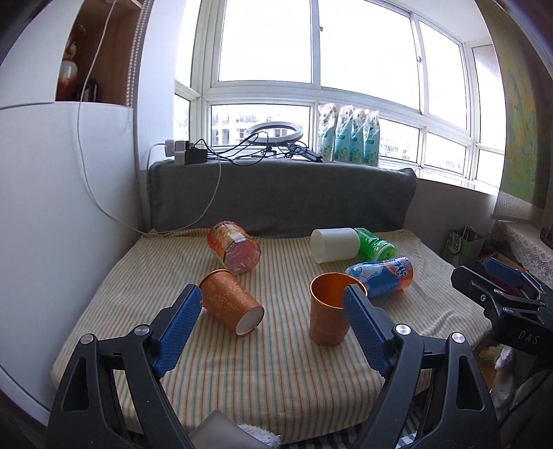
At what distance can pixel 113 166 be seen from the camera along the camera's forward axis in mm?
417

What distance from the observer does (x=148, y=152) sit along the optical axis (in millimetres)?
575

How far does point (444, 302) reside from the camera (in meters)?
0.298

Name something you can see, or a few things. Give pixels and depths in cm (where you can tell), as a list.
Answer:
- grey backrest (283, 197): 57.3 cm
- bay window (318, 69)
- wooden shelf (86, 59)

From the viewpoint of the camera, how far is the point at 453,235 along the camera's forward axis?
63.1cm

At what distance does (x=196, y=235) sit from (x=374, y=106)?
1.358 meters

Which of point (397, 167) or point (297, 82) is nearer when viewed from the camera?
point (297, 82)

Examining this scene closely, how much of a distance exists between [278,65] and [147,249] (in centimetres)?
127.5

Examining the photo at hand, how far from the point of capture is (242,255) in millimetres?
396

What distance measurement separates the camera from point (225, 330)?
0.278 meters

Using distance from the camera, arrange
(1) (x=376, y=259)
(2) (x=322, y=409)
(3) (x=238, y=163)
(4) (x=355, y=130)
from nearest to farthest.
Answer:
(2) (x=322, y=409)
(1) (x=376, y=259)
(3) (x=238, y=163)
(4) (x=355, y=130)

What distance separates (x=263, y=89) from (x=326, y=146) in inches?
27.91

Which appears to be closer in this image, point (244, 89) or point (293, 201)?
point (293, 201)

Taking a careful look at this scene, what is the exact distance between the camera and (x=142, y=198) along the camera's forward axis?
0.568m

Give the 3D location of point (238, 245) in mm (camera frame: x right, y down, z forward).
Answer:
(-62, 29, 383)

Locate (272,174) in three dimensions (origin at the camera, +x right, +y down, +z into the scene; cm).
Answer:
(-0.1, -14.4, 55.0)

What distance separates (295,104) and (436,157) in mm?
1224

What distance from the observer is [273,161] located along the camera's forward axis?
0.545 m
